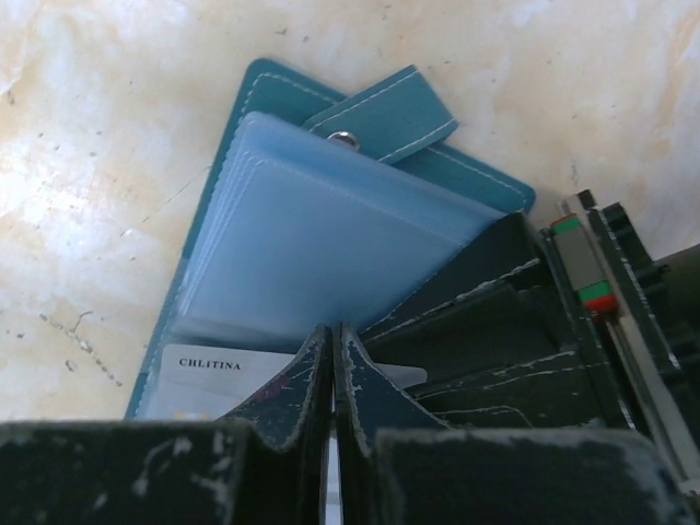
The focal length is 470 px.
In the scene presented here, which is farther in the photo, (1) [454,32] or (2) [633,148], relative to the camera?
(2) [633,148]

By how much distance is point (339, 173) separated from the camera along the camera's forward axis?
0.409 ft

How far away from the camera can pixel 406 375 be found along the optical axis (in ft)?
0.480

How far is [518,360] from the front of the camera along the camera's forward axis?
0.410 ft

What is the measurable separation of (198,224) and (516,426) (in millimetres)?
100

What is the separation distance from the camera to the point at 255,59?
0.406 feet

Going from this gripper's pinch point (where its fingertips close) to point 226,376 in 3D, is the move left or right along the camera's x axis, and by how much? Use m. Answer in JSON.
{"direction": "left", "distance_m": 0.035}

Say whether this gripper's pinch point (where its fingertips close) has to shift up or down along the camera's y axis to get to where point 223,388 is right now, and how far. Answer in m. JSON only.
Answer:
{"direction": "down", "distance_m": 0.020}

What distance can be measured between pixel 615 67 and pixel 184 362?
0.555 feet

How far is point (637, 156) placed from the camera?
0.567ft

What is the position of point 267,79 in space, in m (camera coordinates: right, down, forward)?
(-0.022, -0.048, 0.123)

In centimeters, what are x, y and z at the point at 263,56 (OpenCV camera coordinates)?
(-2.3, -5.4, 12.4)

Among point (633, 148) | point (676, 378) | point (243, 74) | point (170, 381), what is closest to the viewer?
point (676, 378)

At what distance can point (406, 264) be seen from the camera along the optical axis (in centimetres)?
14.5

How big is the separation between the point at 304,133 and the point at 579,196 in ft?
0.269

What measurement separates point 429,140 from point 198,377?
0.101 meters

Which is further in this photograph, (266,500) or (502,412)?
(502,412)

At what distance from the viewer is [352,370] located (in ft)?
0.334

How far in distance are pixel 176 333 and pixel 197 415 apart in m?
0.032

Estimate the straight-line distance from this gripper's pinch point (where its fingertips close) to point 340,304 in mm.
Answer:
9

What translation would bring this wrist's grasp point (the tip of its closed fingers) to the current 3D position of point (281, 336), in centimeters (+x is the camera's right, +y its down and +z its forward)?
(-1.7, 0.2, 0.4)

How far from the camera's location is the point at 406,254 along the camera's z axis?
14.3cm

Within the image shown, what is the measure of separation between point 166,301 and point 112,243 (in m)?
0.023

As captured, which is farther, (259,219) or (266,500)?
(259,219)

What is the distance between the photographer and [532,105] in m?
0.153

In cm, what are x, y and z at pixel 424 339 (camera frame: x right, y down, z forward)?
(2.3, 2.3, 14.4)

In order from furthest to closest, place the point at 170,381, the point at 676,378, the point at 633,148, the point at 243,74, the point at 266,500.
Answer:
the point at 633,148 > the point at 170,381 > the point at 243,74 > the point at 676,378 > the point at 266,500
